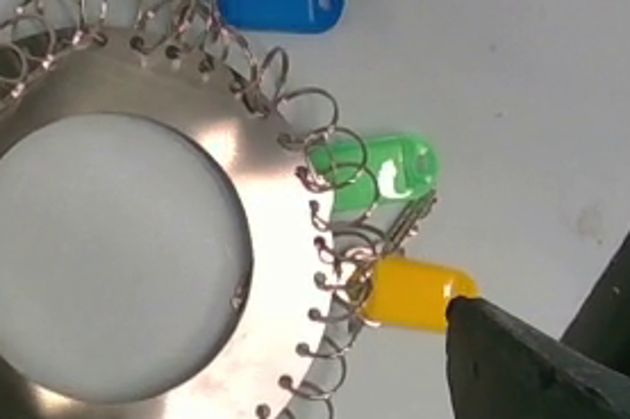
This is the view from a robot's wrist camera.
Is the green-tagged key too wide for gripper fingers that max out at 2 inches?
Options: Yes | No

No

Which horizontal direction does the green-tagged key take toward the blue tag located at (264, 1) in this image, right or left?
Options: right | left

left

As the frame is displayed, does the blue tag located at (264, 1) sit down or up from the yellow tag located at (410, 297)?
Options: up | down

up

To bring the yellow tag located at (410, 297) to the blue tag located at (264, 1), is the motion to the right or to the left in the image?
Options: right | left

left

On screen, relative to the green-tagged key, is the yellow tag located at (410, 297) up or down?
Options: down | up

down

